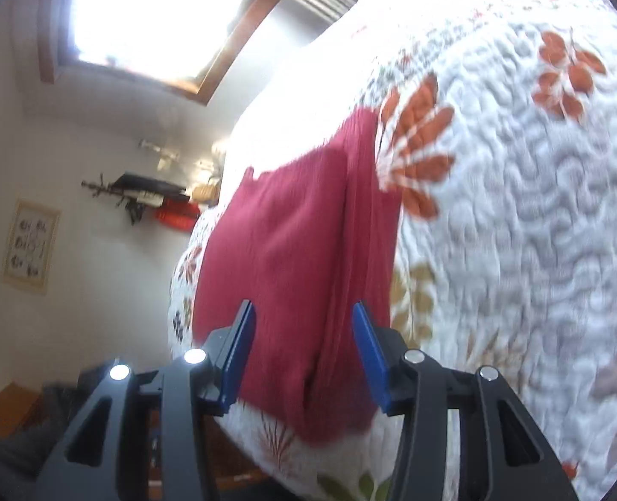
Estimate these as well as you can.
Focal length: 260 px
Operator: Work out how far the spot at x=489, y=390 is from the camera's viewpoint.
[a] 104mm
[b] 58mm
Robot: b
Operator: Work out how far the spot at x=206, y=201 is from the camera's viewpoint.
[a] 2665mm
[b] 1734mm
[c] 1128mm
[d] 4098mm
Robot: a
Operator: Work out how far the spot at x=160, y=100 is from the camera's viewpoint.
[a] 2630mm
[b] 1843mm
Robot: b
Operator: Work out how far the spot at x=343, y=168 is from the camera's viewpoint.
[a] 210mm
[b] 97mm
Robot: a
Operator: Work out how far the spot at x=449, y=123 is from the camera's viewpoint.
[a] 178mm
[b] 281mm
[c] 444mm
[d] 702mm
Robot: a
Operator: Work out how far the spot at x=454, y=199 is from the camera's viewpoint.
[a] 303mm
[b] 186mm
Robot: b
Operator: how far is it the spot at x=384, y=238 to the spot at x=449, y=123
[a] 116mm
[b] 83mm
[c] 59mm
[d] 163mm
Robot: a
